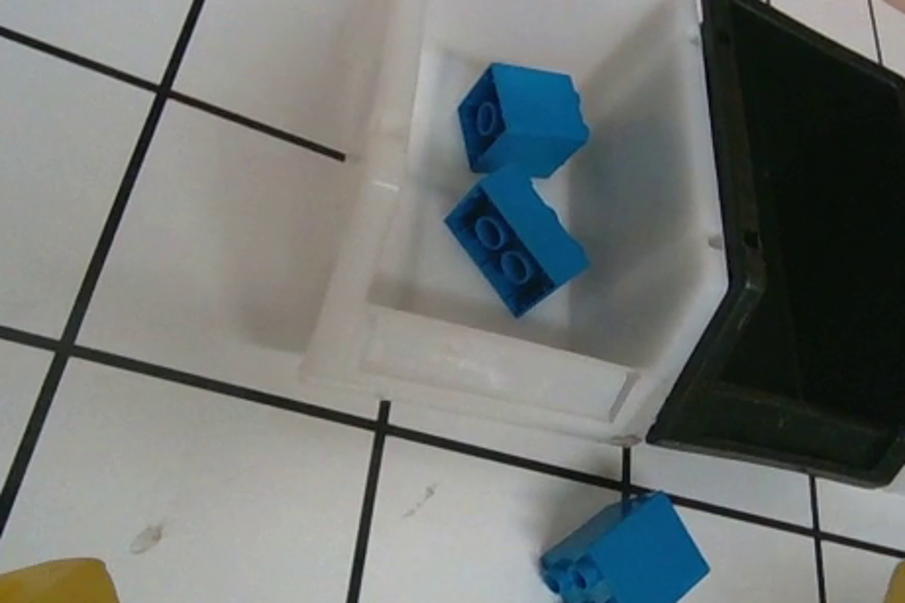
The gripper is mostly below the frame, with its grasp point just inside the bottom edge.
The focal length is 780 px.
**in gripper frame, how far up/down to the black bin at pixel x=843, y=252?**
5.9 centimeters down

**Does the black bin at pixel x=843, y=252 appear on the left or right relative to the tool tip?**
Right

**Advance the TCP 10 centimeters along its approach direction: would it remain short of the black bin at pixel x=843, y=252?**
Yes

